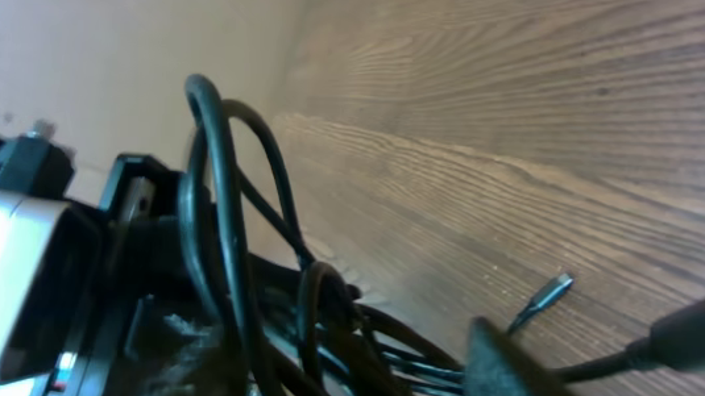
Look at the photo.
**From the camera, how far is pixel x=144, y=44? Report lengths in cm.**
The camera is 80.9 cm from pixel x=144, y=44.

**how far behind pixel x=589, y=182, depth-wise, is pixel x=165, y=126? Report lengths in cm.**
About 58.2 cm further away.

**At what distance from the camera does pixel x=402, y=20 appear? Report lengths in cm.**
54.0 cm from the camera.

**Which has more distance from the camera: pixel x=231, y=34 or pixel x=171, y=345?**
My answer is pixel x=231, y=34.

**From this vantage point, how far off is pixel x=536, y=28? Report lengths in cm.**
It's roughly 34.1 cm from the lens.

